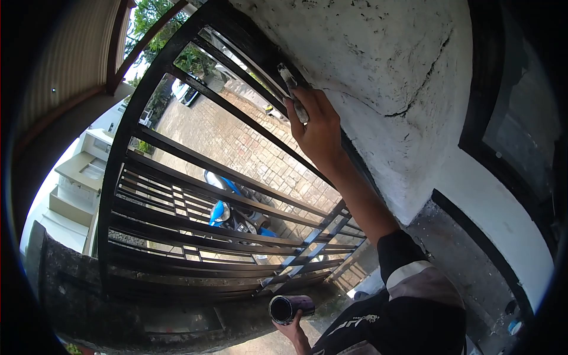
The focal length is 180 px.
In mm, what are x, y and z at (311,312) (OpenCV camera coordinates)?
(76, 445, 498)

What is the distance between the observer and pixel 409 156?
1.173 feet

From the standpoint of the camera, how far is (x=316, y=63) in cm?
27.4

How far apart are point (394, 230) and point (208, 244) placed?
2.051m

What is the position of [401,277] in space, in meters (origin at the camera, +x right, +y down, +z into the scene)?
(0.173, 0.147, 0.212)

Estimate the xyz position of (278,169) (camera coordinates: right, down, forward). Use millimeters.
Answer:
(-165, -198, 2929)

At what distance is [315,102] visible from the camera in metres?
0.239

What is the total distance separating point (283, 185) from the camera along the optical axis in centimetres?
275.6

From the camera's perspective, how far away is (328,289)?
1.805 metres

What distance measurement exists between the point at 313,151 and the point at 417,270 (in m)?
0.250

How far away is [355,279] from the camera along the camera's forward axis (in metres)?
1.732

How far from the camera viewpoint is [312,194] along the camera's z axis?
2446 millimetres

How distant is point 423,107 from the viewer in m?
0.257

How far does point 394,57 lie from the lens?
0.153 meters
